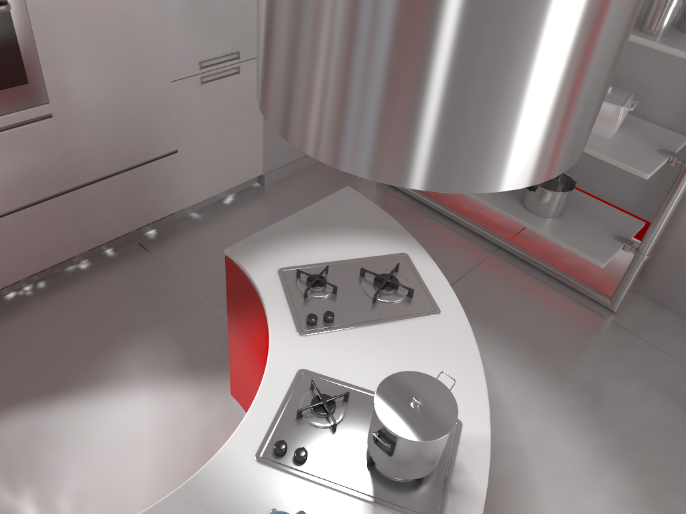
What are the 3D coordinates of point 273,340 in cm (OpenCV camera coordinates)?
(-20, 24, 168)

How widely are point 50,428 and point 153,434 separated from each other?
0.40 meters

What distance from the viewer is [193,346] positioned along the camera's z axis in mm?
2772

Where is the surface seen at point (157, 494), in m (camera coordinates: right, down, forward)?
(-0.69, 0.88, 2.21)

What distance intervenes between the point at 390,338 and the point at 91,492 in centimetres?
132

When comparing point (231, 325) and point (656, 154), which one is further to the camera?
point (656, 154)

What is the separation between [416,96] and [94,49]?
218cm

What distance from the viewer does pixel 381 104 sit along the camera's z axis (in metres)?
0.86

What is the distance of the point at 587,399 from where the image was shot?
275 cm

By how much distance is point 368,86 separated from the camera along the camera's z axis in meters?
0.85

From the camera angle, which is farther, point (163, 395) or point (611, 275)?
point (611, 275)

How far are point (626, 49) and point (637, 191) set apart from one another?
748 millimetres

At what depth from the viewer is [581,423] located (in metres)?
2.64

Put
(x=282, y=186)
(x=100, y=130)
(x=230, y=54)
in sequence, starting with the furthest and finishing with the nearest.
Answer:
(x=282, y=186), (x=230, y=54), (x=100, y=130)

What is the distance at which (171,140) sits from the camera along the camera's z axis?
10.2 feet

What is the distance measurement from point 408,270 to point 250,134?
1899mm

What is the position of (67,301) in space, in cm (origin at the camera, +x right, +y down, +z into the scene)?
(-135, 22, 291)

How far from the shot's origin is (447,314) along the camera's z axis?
1.83m

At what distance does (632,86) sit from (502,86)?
2.56 m

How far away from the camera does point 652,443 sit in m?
2.60

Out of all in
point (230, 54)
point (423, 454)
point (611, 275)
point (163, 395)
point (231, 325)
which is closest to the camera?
point (423, 454)

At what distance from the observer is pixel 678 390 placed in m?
2.85

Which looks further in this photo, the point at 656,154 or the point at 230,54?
the point at 230,54
